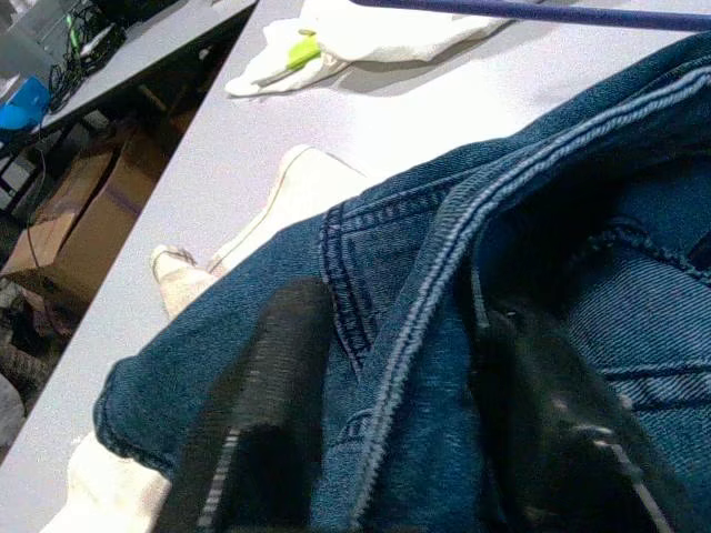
Measured from the camera, the closer of the denim hem near (433, 289) and the spot at pixel (437, 107) is the denim hem near (433, 289).
The spot at pixel (426, 495) is at a depth of 2.8in.
The range from the camera to the spot at pixel (541, 376) is 2.6in.
The spot at pixel (43, 420) is at a depth of 16.1in.
Of the spot at pixel (230, 207) and the spot at pixel (523, 90), nearest the camera position is the spot at pixel (523, 90).
